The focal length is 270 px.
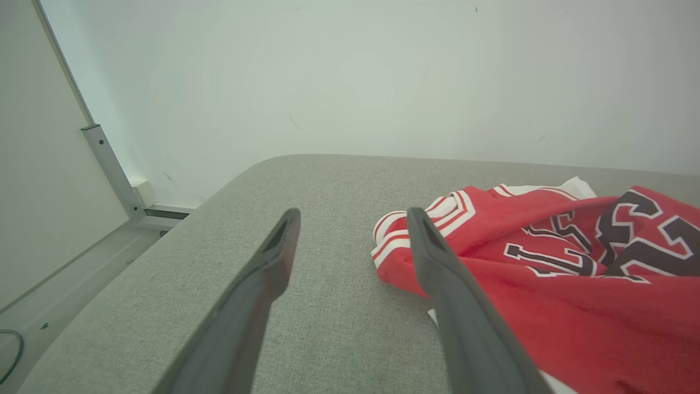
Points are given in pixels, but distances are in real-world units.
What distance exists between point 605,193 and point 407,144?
1.280 ft

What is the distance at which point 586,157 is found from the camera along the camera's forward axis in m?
0.581

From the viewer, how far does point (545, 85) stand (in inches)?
20.90

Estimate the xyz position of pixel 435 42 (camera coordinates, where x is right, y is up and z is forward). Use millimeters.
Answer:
(174, 338, 534)

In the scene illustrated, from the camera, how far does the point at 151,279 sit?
0.895 ft

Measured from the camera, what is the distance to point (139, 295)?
257 millimetres

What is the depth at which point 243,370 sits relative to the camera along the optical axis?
6.1cm

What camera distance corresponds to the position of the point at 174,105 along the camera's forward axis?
2.383 ft

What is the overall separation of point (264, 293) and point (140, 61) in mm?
908

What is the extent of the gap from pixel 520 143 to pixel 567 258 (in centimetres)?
48.5

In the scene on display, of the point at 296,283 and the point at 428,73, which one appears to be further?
the point at 428,73

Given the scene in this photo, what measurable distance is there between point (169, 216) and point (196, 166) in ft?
0.735

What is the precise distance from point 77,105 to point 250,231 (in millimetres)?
770

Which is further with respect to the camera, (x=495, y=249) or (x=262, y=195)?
(x=262, y=195)

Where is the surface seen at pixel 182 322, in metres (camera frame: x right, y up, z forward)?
(-0.143, -0.098, 0.226)

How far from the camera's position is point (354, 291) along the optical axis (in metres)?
0.237

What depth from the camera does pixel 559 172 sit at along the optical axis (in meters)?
0.404

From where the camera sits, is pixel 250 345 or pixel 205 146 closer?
pixel 250 345

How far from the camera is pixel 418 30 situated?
20.87 inches

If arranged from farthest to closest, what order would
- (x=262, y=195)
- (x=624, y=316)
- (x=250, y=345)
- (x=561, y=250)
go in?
(x=262, y=195) > (x=561, y=250) > (x=624, y=316) > (x=250, y=345)

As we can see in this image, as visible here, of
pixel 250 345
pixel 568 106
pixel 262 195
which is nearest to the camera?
pixel 250 345

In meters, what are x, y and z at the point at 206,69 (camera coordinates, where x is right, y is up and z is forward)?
(-0.357, 0.349, 0.658)

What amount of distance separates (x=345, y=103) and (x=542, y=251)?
529mm
